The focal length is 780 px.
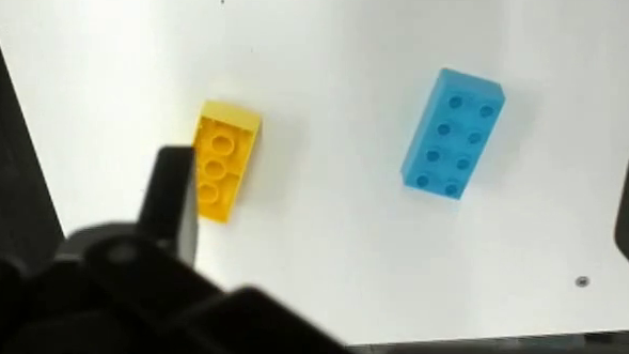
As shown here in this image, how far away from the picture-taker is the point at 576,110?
1.371 ft

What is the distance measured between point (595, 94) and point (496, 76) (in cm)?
5.1

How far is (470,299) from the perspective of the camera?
1.589 feet

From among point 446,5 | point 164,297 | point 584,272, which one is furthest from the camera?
point 584,272

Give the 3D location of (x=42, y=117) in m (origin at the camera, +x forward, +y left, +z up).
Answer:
(0.441, 0.157, 0.034)

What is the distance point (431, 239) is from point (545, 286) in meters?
0.07

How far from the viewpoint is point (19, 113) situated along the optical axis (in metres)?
1.32

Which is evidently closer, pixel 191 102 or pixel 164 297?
pixel 164 297

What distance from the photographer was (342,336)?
0.51m

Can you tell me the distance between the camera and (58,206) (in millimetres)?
472

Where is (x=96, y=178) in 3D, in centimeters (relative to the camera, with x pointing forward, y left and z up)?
(45.9, 13.0, -0.1)

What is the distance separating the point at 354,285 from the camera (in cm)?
48.5

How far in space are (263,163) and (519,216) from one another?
148 millimetres

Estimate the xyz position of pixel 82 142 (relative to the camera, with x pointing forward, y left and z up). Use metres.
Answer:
(0.448, 0.135, 0.020)

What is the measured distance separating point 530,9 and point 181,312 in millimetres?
335

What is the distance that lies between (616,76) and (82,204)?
0.31 m

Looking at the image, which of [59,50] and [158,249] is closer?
[158,249]

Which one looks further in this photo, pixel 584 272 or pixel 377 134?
pixel 584 272

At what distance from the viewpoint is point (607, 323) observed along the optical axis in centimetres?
48.7

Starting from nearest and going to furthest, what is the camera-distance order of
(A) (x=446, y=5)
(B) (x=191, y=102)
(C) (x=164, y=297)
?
(C) (x=164, y=297)
(A) (x=446, y=5)
(B) (x=191, y=102)

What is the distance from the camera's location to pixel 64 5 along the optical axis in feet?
1.33

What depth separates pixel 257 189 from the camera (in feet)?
1.49

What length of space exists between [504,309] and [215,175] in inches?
7.72
